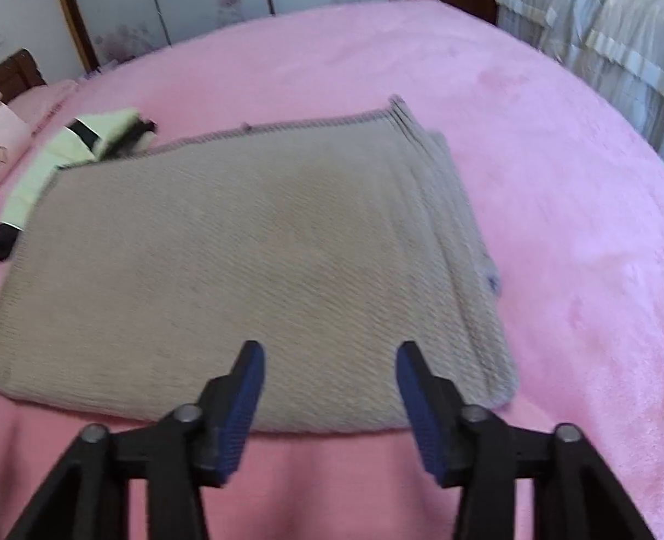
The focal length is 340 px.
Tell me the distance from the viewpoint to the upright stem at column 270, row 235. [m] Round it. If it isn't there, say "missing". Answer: missing
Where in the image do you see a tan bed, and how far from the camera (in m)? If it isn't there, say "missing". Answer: missing
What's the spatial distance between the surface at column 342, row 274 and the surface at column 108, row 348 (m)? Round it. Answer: 0.20 m.
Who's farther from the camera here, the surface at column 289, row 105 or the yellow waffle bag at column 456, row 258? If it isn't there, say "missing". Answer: missing
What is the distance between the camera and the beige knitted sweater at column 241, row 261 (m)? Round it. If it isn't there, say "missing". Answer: 0.26 m.
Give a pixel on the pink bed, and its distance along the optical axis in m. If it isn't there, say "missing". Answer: column 574, row 224, 0.24 m
